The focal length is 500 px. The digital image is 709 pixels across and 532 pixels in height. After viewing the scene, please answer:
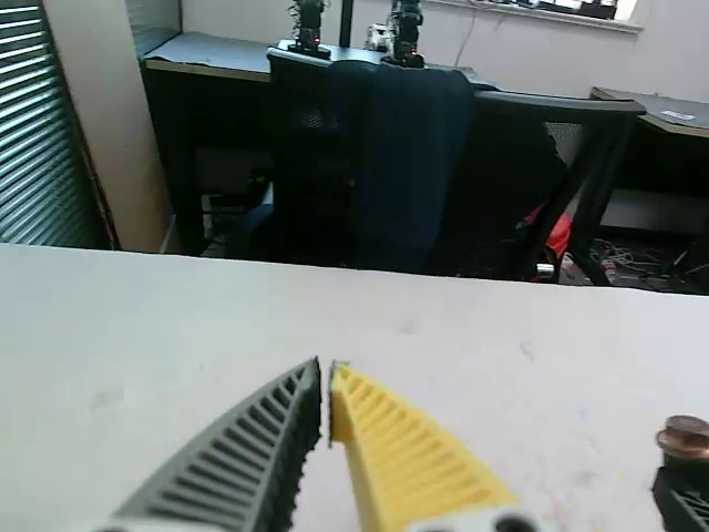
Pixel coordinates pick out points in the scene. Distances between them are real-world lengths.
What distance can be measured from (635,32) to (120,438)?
241.7 cm

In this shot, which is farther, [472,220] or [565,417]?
[472,220]

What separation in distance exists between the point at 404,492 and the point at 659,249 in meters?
2.432

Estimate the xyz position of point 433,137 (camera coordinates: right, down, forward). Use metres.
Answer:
(0.108, -0.182, 0.696)

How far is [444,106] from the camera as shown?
672 millimetres

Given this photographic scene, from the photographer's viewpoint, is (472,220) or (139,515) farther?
(472,220)

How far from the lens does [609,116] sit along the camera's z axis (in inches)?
30.28

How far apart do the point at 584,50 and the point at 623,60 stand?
17.2 centimetres

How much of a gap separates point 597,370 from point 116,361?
1.298ft

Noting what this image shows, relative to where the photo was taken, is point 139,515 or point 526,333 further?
point 526,333

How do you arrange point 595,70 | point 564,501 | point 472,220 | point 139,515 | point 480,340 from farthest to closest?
1. point 595,70
2. point 472,220
3. point 480,340
4. point 564,501
5. point 139,515

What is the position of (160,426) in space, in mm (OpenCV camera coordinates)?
(-135, 108, 345)

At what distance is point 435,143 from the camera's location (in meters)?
0.702

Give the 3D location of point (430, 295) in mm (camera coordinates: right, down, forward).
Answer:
(75, 27, 504)

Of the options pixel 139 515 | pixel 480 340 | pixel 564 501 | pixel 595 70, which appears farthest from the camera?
pixel 595 70

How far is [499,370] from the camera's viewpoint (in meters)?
0.418

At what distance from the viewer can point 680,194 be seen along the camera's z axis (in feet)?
7.226

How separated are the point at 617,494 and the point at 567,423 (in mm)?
58

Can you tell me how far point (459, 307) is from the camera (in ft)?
1.610

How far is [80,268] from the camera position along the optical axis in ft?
1.693

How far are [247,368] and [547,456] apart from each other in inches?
9.07

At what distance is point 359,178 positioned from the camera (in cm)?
73.7

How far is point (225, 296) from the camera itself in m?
0.479
